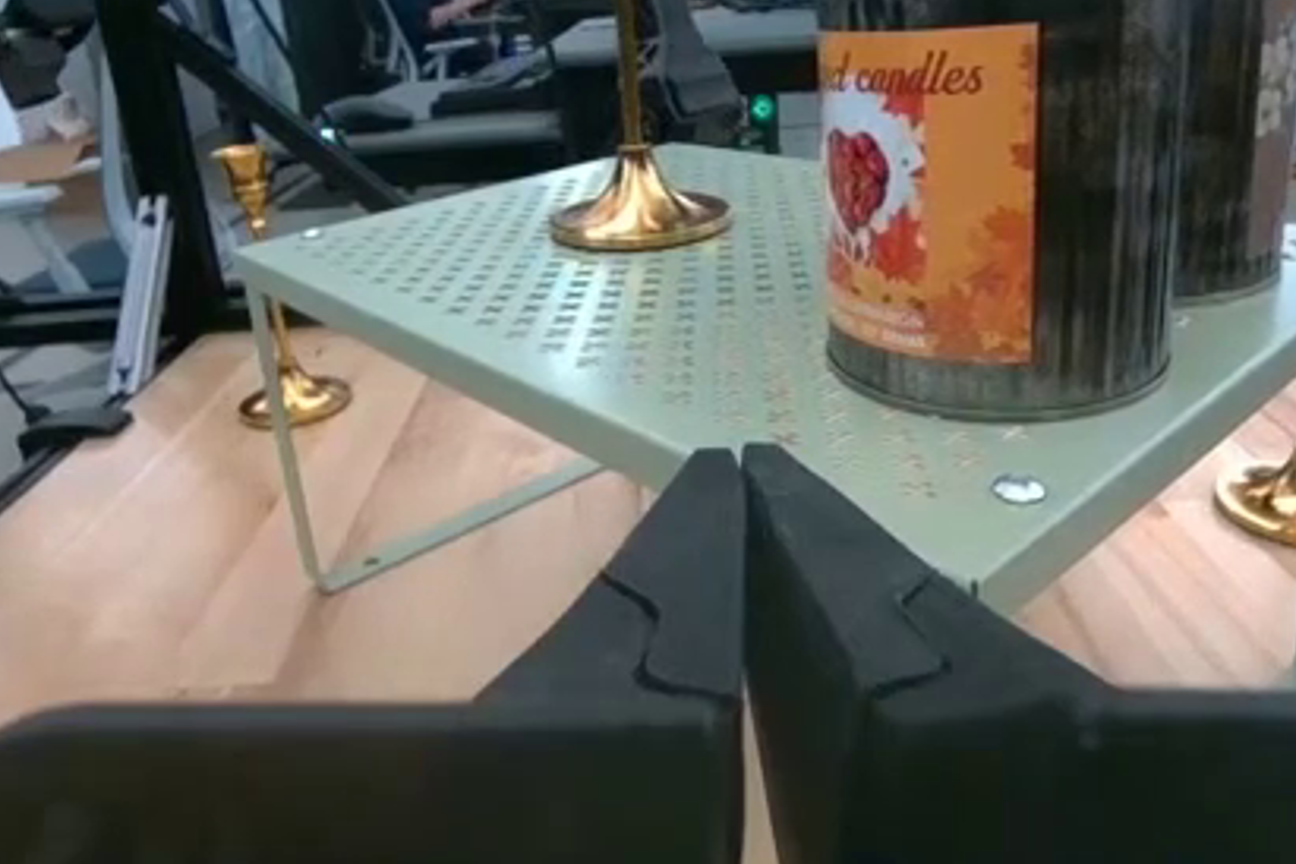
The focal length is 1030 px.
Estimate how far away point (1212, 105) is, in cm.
24.1
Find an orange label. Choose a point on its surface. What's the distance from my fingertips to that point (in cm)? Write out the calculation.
Where the fingertips would meet: at (748, 494), depth ≈ 10.9 cm
Orange label: at (925, 89), depth ≈ 19.1 cm
Forward = object depth - fingertip depth = 19.1 - 10.9 = 8.2 cm
Right of the fingertips ≈ 4.1 cm
Down from the fingertips ≈ -6.1 cm
Straight-line distance = √(forward² + right² + down²) = √(8.2² + 4.1² + (-6.1)²) = 11.0 cm
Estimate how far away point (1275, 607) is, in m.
0.381
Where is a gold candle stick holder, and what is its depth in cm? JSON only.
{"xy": [1262, 493], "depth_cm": 44.0}
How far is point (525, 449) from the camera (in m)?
0.551
